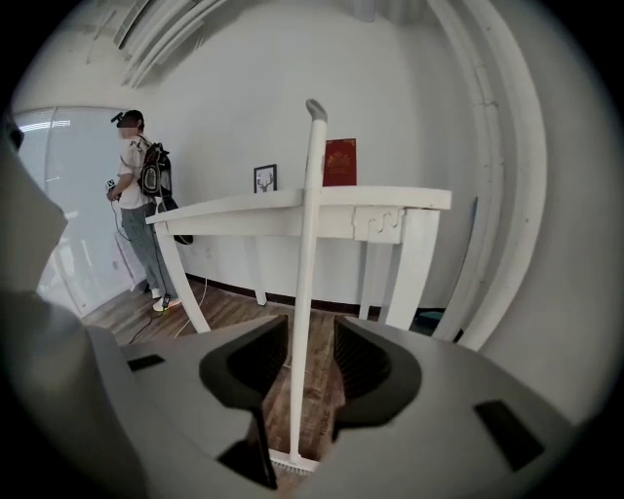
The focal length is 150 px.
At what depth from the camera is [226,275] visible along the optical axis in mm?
1153

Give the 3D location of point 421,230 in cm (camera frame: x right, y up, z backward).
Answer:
(15.0, 2.2, -17.7)

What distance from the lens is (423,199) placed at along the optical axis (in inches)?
5.98

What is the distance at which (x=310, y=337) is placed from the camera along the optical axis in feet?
2.544

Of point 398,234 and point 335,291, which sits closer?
point 398,234

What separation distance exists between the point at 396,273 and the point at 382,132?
0.715 m

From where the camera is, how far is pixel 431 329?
2.291 ft

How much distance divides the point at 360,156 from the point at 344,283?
0.703 metres

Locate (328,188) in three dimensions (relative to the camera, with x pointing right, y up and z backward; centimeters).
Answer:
(1.8, 7.3, -17.6)

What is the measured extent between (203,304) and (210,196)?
88.3 centimetres

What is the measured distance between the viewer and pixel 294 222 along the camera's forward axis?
0.740 feet

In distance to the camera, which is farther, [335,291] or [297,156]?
[335,291]

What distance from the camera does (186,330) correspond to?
29.06 inches

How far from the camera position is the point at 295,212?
21.4cm

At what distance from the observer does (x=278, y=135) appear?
2.282 ft

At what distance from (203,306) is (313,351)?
37.88 inches

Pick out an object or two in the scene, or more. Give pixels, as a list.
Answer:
- handle [308,292]
- person [136,195]

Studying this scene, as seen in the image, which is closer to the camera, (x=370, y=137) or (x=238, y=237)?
(x=370, y=137)
